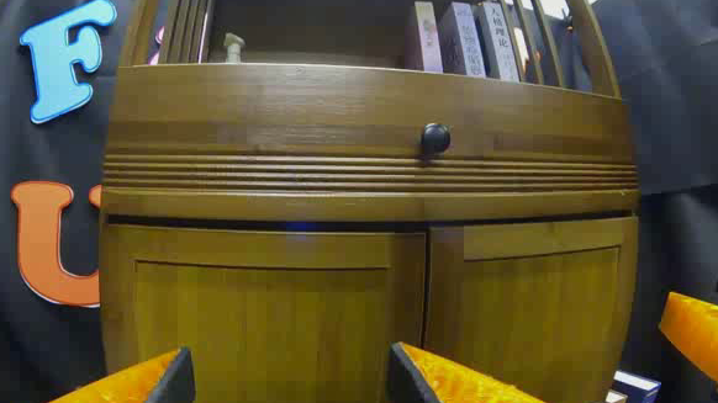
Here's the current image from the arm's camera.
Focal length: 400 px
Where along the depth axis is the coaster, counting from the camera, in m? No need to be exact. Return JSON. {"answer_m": null}
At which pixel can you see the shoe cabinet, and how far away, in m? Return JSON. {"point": [368, 162], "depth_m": 0.31}
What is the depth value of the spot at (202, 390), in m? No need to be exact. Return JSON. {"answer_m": 0.27}
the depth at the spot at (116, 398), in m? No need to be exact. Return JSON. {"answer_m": 0.09}
